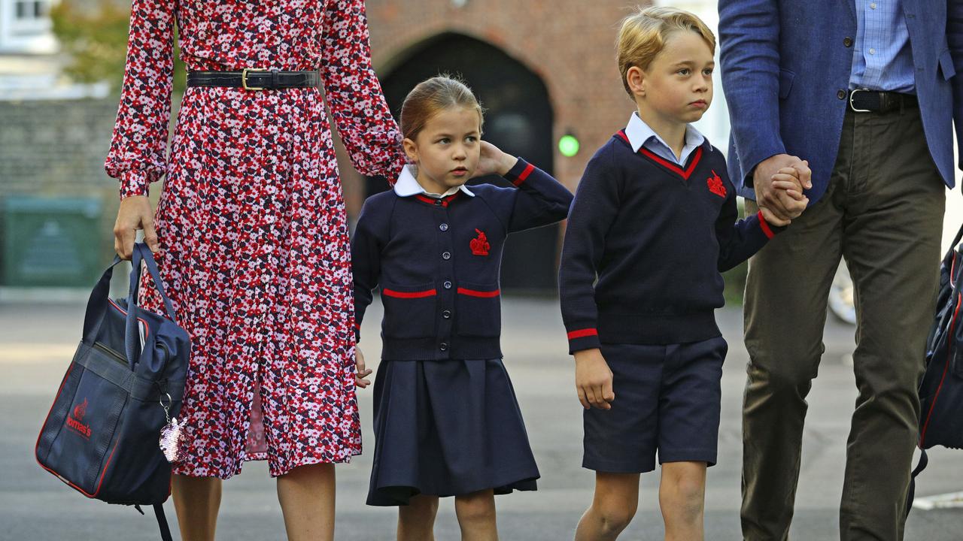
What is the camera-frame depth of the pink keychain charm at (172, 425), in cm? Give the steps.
Opposite edges: (171, 397), (165, 458)
Actual span across the line of sight ≈ 15.8 cm
Span in pixels = √((171 − 165)² + (458 − 397)²) = 61 px
Focal length ≈ 2740 px
Distance = focal length × actual span / span in pixels = 2740 × 15.8 / 61 = 709.7 cm
